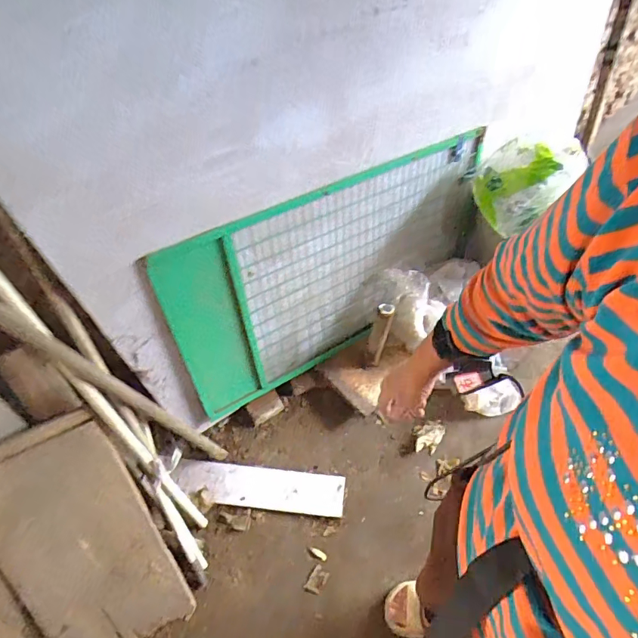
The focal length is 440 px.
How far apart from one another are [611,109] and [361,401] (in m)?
1.519

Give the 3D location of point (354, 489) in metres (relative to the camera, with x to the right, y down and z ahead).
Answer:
(0.106, 0.502, 1.294)

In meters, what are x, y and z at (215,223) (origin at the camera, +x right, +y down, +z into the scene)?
(-0.234, -0.215, 0.988)

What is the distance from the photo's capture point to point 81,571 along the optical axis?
1036 mm

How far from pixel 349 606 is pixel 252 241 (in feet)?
3.151

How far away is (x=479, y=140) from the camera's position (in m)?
1.251

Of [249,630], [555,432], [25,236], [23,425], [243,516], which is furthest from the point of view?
[243,516]

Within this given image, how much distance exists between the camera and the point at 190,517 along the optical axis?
4.006 ft

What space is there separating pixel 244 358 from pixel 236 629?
27.03 inches

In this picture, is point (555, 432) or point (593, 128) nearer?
point (555, 432)

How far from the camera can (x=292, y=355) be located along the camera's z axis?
1392 millimetres

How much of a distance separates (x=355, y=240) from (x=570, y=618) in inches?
43.70

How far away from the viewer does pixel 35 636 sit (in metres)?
1.003

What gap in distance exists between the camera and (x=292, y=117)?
1.196 m

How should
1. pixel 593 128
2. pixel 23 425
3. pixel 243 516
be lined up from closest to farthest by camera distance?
pixel 23 425, pixel 243 516, pixel 593 128

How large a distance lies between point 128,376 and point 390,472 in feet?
2.677

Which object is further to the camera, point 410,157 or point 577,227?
point 410,157

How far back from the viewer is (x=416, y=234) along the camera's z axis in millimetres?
1400

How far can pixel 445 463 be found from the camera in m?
1.318

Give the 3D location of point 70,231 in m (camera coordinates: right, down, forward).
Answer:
(-0.468, -0.164, 0.828)

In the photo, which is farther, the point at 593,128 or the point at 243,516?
the point at 593,128

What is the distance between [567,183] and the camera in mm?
1168

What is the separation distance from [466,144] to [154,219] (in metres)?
0.879
